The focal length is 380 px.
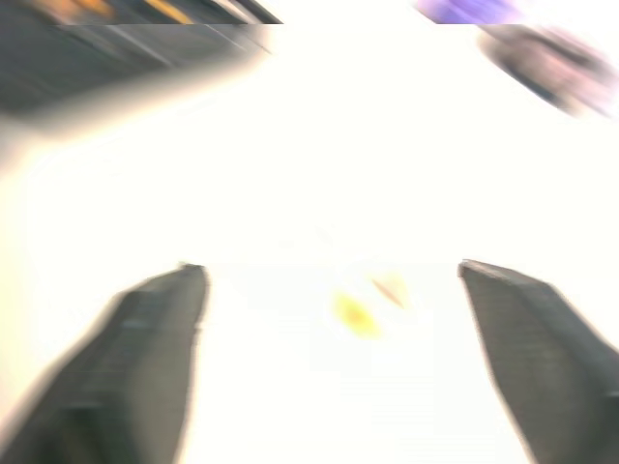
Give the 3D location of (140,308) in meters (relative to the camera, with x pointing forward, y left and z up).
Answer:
(0.069, 0.031, -0.014)

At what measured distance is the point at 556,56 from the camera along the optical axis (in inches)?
18.63

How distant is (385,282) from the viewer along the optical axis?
0.199 metres

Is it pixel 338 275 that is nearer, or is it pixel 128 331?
pixel 128 331

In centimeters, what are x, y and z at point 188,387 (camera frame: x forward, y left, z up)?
(8.0, 2.6, -3.3)

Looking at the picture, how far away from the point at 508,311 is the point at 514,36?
55.7cm

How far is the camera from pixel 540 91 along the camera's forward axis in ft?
1.612

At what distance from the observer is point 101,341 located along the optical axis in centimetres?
6.1

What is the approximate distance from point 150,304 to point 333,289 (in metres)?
0.125

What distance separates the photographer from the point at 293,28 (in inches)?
13.92

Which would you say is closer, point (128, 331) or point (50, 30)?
point (128, 331)

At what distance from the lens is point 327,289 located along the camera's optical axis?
0.612ft

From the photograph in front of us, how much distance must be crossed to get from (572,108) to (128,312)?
1.947 feet

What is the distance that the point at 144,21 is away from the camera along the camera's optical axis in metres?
0.254

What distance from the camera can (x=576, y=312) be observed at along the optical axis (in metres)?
0.068

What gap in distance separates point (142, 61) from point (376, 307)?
0.200 metres

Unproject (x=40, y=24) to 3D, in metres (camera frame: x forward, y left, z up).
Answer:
(0.214, 0.154, 0.119)

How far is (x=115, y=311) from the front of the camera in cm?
7.4

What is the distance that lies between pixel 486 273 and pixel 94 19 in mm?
270
